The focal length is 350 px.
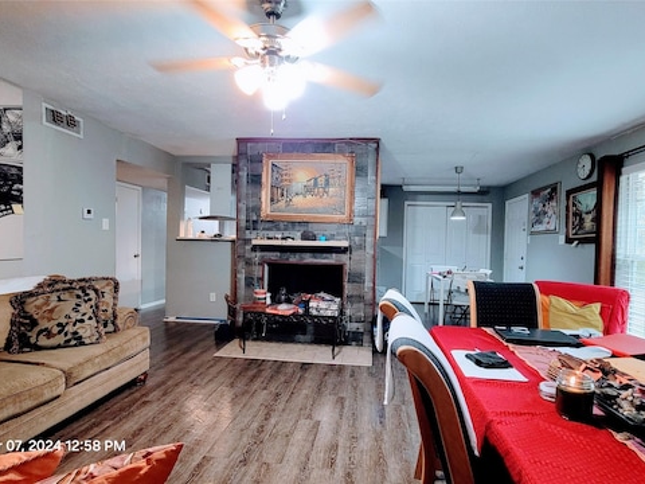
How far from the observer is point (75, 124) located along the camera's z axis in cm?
333

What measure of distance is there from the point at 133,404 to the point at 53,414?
21.7 inches

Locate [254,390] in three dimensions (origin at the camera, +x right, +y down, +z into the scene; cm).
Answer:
(-53, 117, 281)

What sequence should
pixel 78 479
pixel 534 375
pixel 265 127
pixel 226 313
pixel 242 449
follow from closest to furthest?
pixel 78 479 → pixel 534 375 → pixel 242 449 → pixel 265 127 → pixel 226 313

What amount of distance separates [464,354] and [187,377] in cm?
247

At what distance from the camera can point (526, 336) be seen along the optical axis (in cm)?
166

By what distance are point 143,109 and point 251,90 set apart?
1.69m

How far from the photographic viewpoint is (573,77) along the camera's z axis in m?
2.24

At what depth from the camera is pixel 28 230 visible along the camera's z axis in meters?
2.91

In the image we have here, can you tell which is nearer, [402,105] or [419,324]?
[419,324]

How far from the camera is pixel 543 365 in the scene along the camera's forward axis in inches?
52.5

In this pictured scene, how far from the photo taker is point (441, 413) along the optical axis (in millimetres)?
870

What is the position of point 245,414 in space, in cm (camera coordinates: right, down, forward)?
(-52, 117, 243)

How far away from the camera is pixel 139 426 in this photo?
2256mm

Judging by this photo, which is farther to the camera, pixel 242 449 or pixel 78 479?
pixel 242 449

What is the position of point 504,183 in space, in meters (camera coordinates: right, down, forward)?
(3.35, -1.07, 6.36)

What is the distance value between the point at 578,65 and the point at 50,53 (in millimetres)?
3243

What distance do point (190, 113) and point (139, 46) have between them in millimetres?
1135

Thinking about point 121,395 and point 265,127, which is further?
point 265,127

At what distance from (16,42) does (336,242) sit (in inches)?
113

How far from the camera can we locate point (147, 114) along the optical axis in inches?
131

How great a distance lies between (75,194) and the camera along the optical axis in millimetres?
3345

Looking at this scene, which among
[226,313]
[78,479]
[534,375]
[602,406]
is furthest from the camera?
[226,313]
